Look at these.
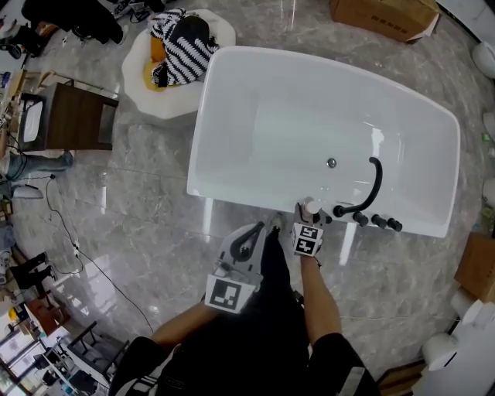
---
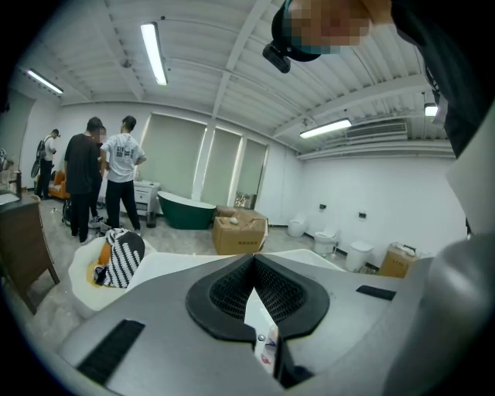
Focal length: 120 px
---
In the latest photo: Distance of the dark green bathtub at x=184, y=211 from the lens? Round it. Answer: Approximately 1.9 metres
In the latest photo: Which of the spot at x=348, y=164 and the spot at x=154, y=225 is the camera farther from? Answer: The spot at x=348, y=164
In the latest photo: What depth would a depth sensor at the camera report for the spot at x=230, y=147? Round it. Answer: Approximately 2.7 metres
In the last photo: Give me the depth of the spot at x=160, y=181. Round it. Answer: Approximately 2.2 metres
